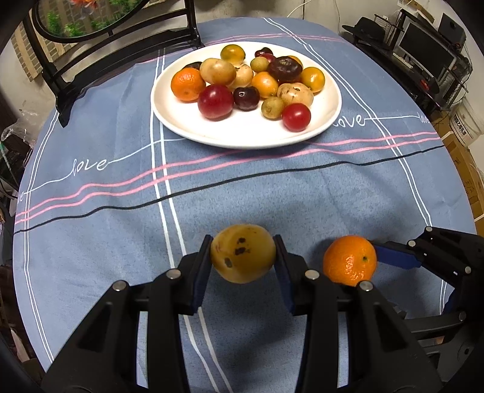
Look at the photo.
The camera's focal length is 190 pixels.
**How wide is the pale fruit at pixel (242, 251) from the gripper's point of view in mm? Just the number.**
37

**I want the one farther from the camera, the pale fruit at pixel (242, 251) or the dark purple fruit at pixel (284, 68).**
dark purple fruit

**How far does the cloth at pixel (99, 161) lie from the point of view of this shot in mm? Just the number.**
191

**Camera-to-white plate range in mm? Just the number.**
200

